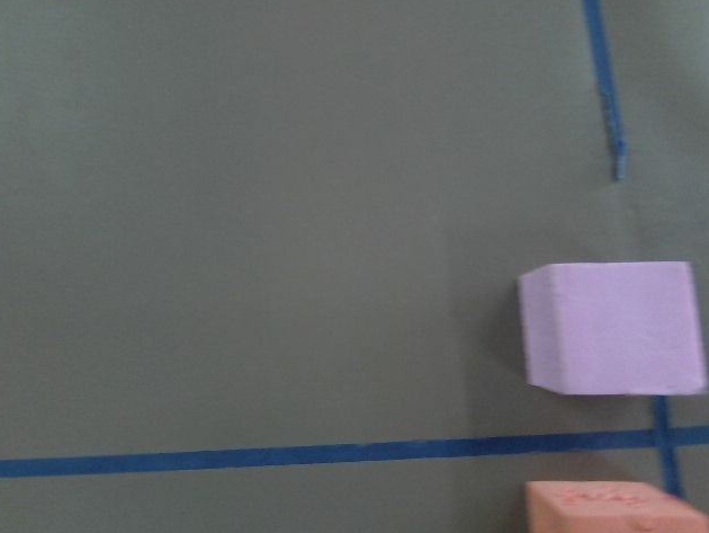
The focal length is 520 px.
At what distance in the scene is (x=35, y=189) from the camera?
1.022 feet

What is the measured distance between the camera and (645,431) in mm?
280

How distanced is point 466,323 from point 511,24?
181 millimetres

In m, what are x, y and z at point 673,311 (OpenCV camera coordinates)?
(0.140, 0.020, 0.230)

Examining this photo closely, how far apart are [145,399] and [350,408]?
11.5 cm

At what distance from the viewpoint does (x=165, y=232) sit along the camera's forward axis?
30.6 centimetres

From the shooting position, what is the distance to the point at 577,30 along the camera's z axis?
31.2 cm

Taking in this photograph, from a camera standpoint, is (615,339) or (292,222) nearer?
(615,339)

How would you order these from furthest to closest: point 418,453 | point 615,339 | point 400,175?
point 400,175 → point 418,453 → point 615,339

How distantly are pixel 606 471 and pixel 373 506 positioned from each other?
12.6 centimetres

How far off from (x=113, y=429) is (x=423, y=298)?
0.621 feet

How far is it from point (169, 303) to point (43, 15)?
7.90 inches

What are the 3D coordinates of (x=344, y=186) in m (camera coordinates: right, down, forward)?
(-0.006, -0.047, 0.306)

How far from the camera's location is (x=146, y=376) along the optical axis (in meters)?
0.296

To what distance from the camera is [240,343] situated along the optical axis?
0.971 ft

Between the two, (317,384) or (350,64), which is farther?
(350,64)

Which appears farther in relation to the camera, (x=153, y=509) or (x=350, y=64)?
(x=350, y=64)

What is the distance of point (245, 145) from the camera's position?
1.020 feet

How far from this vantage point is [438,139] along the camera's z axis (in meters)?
0.307

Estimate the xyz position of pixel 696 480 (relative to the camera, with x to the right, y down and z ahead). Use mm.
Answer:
(181, 113, 275)

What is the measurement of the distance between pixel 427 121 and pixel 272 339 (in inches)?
6.12

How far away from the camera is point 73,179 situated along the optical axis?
311mm

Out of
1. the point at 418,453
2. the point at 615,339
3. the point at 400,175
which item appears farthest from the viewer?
the point at 400,175
